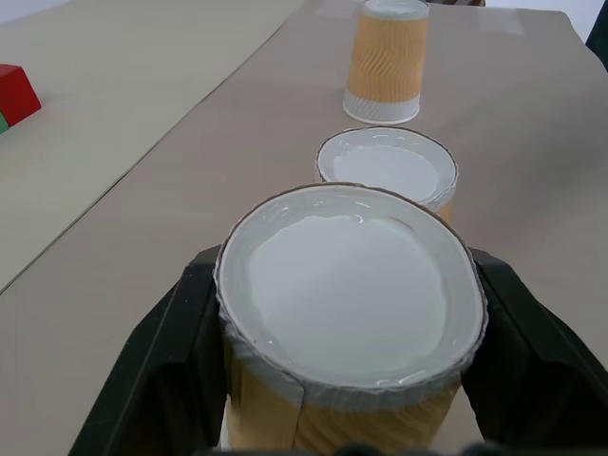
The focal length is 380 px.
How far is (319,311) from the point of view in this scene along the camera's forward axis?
0.07 meters

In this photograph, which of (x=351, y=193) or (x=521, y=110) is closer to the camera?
(x=351, y=193)

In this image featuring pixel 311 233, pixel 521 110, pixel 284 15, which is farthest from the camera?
pixel 284 15

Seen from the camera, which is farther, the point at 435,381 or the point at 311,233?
the point at 311,233

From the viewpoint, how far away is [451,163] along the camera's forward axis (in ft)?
0.47

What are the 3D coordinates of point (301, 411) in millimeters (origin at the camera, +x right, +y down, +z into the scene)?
(0, 31, 63)

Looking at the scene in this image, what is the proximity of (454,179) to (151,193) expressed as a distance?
0.682ft

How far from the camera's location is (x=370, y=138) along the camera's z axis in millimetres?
157

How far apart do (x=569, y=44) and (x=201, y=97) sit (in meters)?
0.47

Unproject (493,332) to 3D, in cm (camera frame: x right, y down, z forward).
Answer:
(3.4, 1.8, 6.6)

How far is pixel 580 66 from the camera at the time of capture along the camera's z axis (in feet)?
1.38

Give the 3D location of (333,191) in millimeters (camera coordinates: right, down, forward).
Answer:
(7, -9, 86)

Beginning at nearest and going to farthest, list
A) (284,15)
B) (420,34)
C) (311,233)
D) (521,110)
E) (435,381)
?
(435,381)
(311,233)
(420,34)
(521,110)
(284,15)

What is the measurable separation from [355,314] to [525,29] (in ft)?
2.02

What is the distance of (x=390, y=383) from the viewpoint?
0.06 meters

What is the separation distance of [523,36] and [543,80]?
0.15 metres

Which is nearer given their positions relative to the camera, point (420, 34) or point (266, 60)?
point (420, 34)

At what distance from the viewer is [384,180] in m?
0.14

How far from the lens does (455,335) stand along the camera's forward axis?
6.5 centimetres

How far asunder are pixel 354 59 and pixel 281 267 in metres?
0.28

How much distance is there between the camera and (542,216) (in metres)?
0.24

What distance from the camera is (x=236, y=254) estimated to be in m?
0.07

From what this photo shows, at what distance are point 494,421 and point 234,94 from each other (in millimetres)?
371
